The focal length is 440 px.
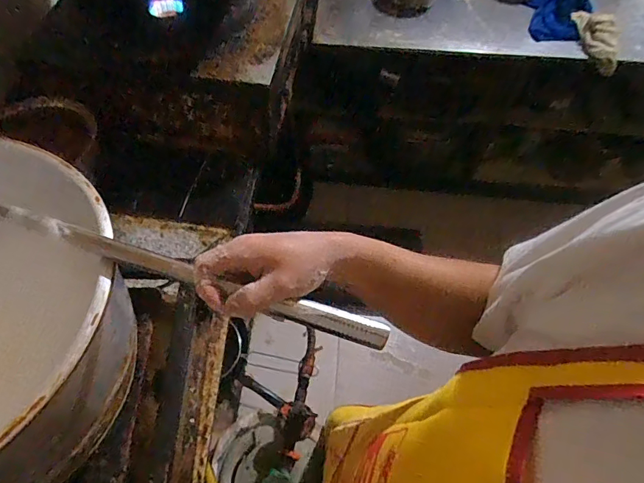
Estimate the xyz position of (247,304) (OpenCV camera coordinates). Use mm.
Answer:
(-64, 53, 363)

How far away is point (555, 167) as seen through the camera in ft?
5.766

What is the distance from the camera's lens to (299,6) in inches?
45.77

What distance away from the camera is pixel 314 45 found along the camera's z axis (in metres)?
1.208

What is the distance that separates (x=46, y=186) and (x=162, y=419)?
0.371 m

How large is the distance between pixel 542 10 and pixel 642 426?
1378 millimetres

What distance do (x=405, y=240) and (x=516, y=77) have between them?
0.748 meters

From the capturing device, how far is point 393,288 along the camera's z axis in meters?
0.443

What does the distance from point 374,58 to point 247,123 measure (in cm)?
41.1

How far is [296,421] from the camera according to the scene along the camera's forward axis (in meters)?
0.766

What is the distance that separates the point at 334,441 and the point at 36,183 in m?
0.511

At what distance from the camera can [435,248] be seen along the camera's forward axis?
6.697ft

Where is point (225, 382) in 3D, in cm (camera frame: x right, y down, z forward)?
(-30.9, 44.8, 133.8)

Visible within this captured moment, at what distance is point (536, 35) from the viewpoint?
1.236 metres

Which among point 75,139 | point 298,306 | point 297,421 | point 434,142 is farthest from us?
point 434,142

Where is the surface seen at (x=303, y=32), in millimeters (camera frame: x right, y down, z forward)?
(-56, -552, 1176)

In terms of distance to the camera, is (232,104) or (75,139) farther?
(232,104)

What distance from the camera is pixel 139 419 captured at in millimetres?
573

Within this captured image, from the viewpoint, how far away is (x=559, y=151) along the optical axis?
168.0 centimetres

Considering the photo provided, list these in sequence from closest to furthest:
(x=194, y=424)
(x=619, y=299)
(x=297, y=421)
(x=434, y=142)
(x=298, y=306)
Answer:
(x=619, y=299) → (x=298, y=306) → (x=194, y=424) → (x=297, y=421) → (x=434, y=142)

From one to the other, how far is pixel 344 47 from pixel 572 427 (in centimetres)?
114.5

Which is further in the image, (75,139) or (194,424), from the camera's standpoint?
(75,139)

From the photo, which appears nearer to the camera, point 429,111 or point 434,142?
point 429,111
